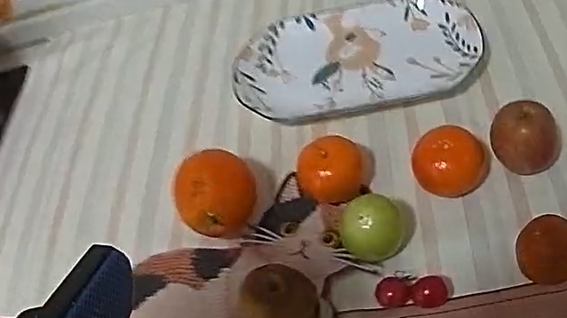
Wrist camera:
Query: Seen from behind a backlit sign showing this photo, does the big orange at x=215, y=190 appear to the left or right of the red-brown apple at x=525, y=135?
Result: right
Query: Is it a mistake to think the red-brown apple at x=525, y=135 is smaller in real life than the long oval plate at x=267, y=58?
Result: no
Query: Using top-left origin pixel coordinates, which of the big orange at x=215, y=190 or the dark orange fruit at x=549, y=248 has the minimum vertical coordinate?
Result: the big orange
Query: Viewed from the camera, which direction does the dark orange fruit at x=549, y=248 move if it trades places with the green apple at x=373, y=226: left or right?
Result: left
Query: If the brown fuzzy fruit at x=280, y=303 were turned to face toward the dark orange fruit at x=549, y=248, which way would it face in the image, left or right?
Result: right
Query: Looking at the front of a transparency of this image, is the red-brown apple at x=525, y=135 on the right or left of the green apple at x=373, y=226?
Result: right
